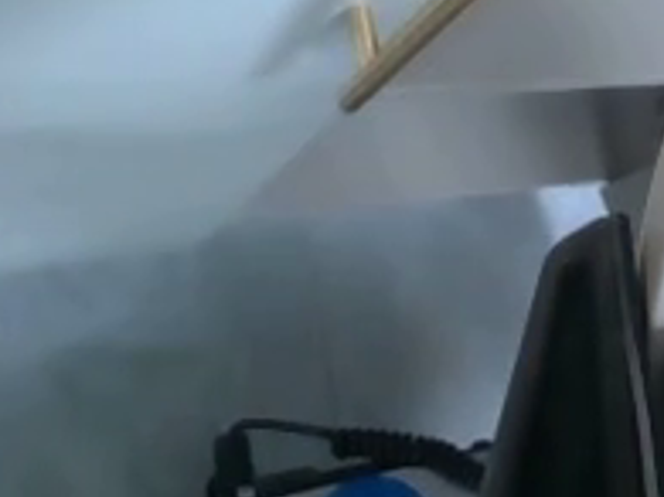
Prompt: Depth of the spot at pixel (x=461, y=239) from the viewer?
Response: Approximately 110 cm.

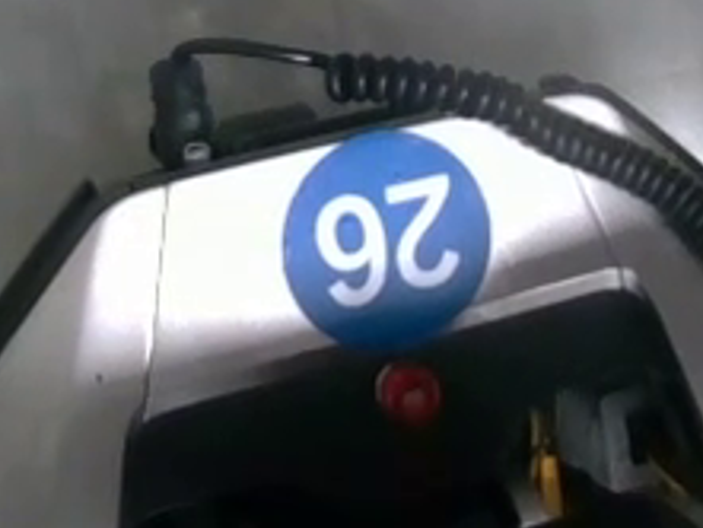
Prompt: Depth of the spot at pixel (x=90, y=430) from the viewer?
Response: Approximately 44 cm.

